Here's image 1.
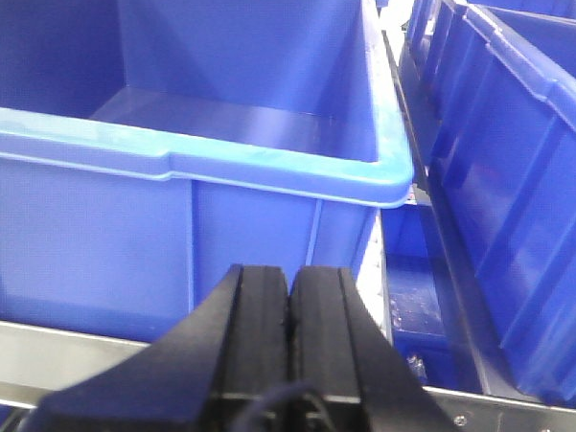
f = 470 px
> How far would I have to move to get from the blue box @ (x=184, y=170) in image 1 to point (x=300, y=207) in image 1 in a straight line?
0.06 metres
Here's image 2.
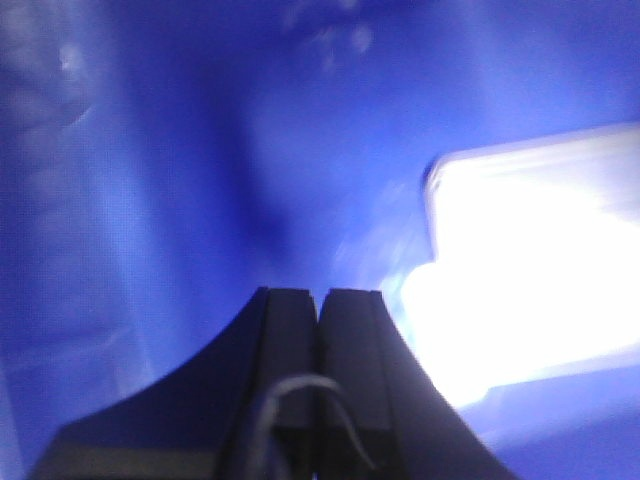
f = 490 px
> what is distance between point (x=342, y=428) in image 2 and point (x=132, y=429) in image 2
0.03 metres or so.
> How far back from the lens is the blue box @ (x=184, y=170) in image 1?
I'd estimate 0.23 metres.
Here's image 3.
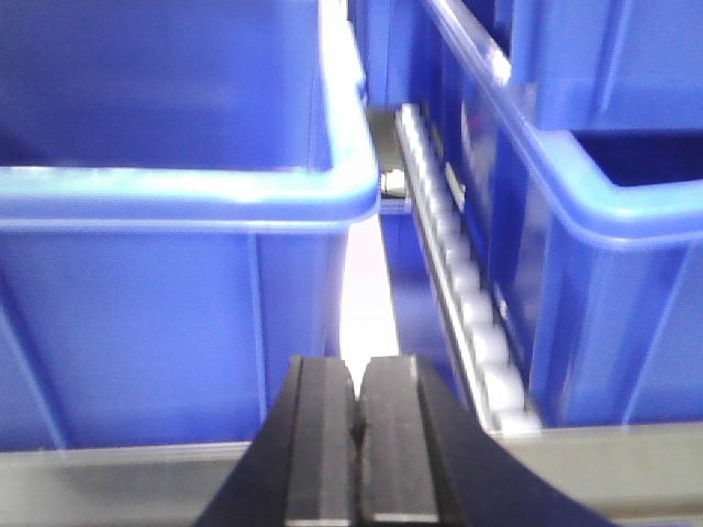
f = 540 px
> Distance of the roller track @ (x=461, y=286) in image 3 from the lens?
Looks like 0.43 metres.
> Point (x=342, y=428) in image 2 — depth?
0.07 metres.
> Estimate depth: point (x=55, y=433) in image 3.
0.27 metres or so.
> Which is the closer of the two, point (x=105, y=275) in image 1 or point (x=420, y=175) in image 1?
point (x=105, y=275) in image 1
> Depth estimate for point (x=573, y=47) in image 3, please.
The camera is 0.24 metres from point (x=573, y=47) in image 3.
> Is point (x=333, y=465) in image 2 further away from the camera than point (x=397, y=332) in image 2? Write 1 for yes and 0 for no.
0
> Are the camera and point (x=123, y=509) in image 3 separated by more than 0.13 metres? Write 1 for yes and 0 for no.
1
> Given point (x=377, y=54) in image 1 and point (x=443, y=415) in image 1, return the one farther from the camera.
Point (x=377, y=54) in image 1 is deeper.
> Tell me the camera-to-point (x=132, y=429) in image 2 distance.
Approximately 0.06 metres.
